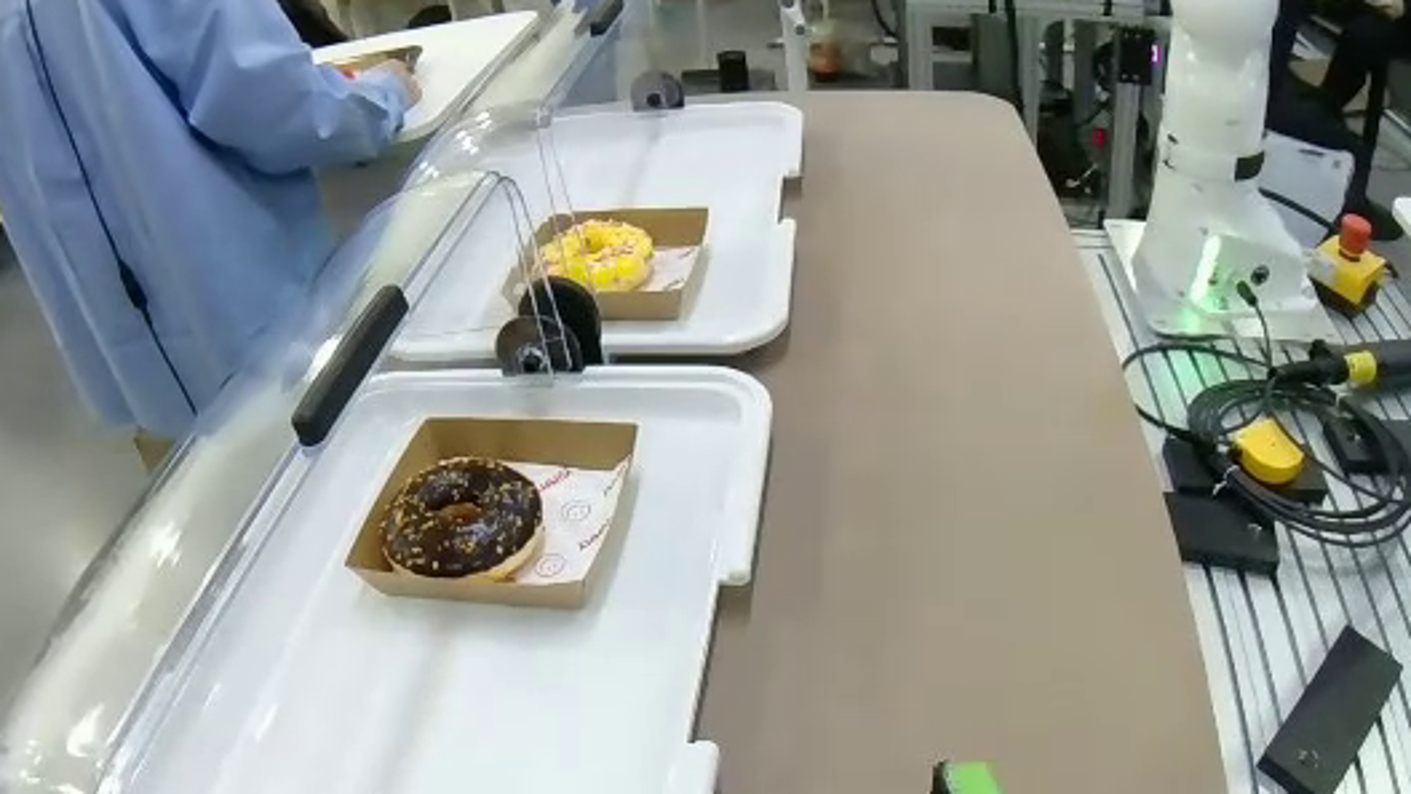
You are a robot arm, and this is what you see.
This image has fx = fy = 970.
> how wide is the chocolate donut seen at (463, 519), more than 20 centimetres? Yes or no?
No.
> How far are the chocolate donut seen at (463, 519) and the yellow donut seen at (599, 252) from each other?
29.7 centimetres.
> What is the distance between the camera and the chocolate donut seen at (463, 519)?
53.4 centimetres.
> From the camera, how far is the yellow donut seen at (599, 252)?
73.0 centimetres.
